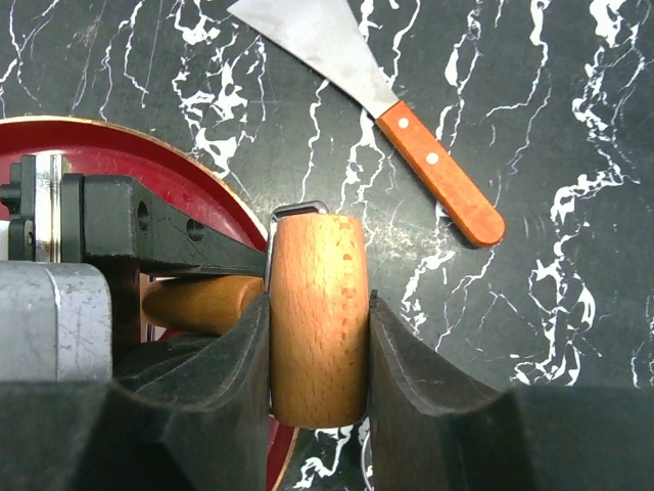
1. What is the depth value of pixel <598, 410>, in centimeters? Return JSON.
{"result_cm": 3.3}
2. What is the depth value of pixel <636, 240>, in centimeters? Return JSON.
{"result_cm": 32.1}
3. What is the depth value of pixel <220, 294>, in centimeters? Return JSON.
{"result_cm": 15.6}
4. What is the depth value of pixel <170, 68>, in centimeters? Return JSON.
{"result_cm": 30.1}
5. What is the depth value of pixel <221, 63>, in centimeters? Return JSON.
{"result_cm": 30.4}
6. What is the depth value of pixel <543, 166>, in centimeters? Return JSON.
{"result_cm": 31.9}
